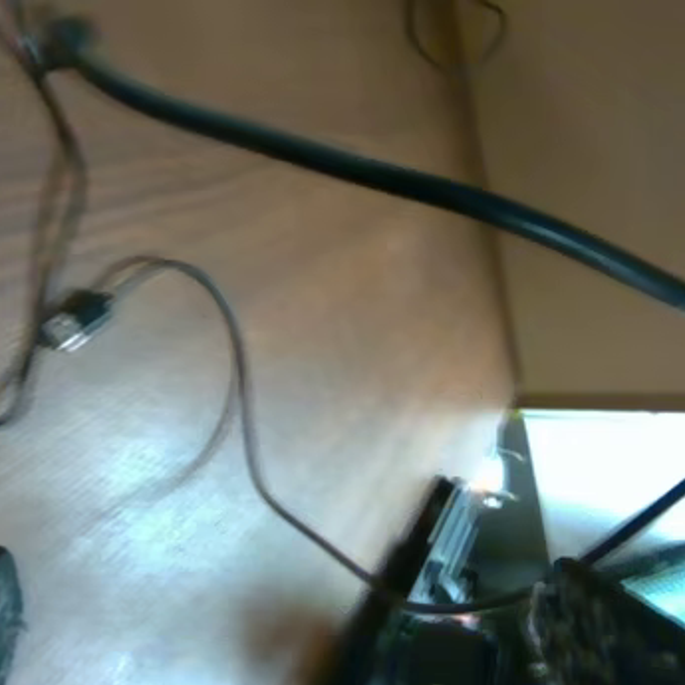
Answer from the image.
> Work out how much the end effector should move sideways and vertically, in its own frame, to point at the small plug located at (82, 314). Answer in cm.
Left: 9.1 cm, down: 3.3 cm.
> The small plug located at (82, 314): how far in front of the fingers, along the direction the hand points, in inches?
7.4 in.
